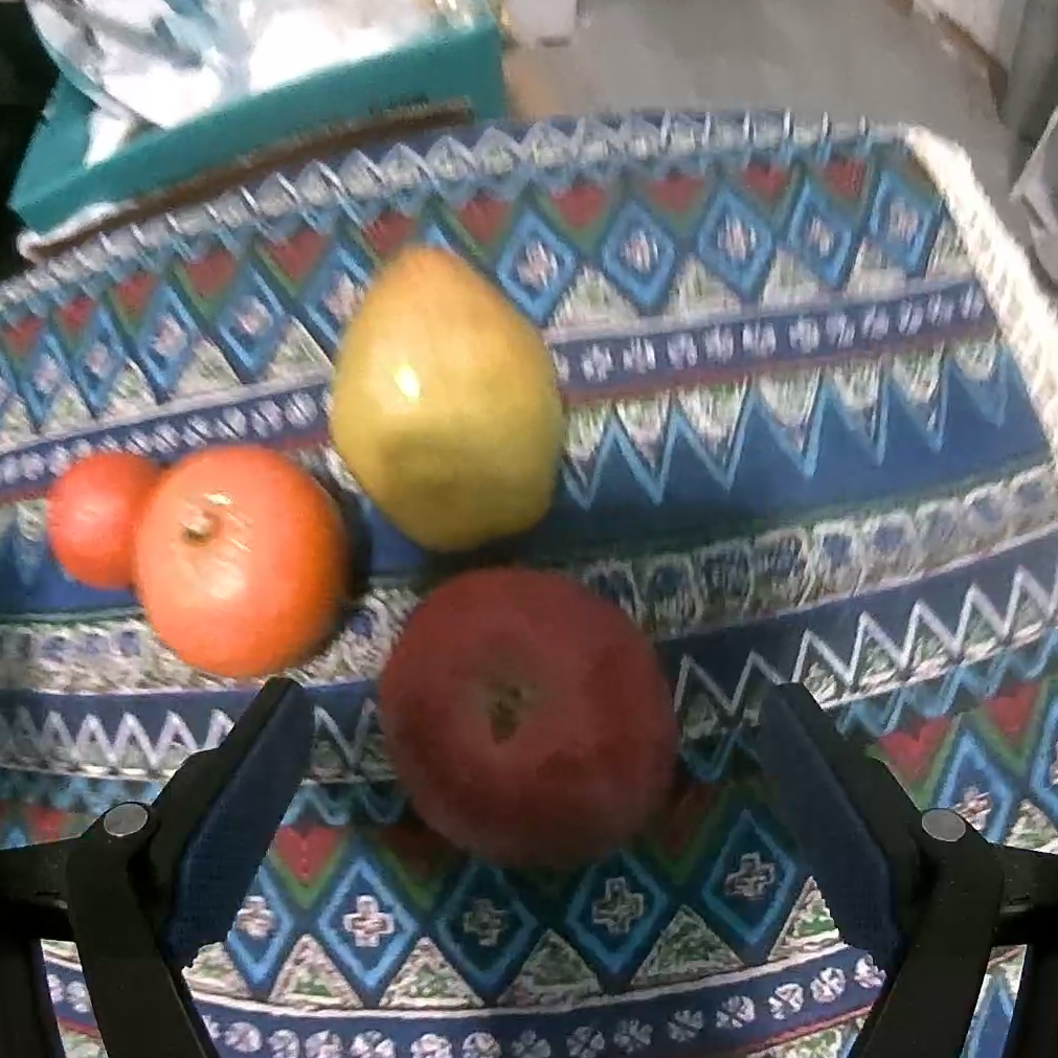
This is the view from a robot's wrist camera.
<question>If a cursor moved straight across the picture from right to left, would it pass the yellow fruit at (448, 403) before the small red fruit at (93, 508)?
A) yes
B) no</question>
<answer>A) yes</answer>
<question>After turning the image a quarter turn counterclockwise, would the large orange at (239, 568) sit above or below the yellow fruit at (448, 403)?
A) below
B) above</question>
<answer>A) below</answer>
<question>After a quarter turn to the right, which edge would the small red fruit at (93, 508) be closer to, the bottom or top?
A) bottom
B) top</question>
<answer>B) top</answer>
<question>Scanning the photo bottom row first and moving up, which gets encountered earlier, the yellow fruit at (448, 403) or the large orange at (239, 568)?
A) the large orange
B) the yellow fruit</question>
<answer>A) the large orange</answer>
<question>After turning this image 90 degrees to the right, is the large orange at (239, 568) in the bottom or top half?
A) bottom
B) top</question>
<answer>B) top</answer>
